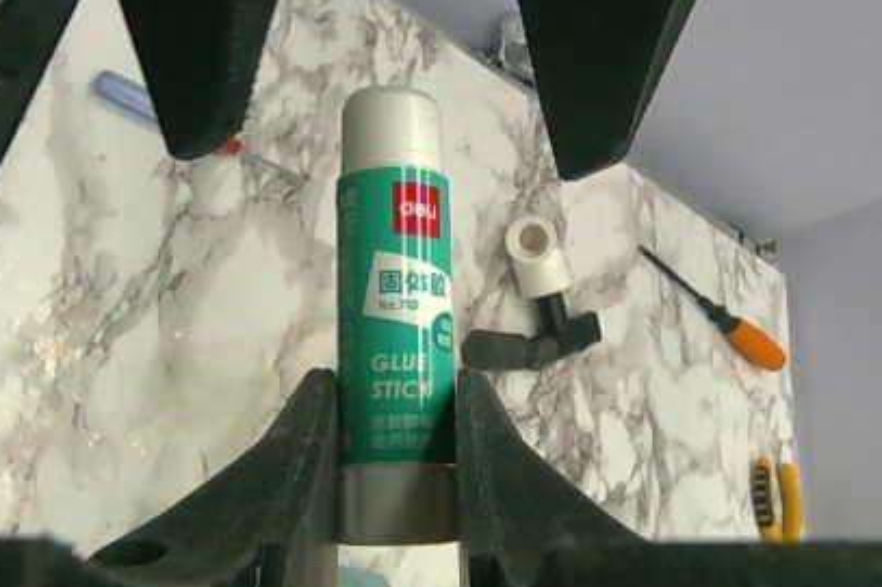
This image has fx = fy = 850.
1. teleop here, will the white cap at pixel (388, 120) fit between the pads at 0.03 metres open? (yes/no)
Yes.
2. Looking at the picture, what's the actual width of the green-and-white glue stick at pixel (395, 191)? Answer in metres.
0.018 metres.
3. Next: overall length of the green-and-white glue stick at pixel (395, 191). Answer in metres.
0.074 metres.
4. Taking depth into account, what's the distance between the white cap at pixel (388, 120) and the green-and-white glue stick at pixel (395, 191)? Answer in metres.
0.013 metres.
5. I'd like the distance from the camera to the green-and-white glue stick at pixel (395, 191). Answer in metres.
0.138 metres.
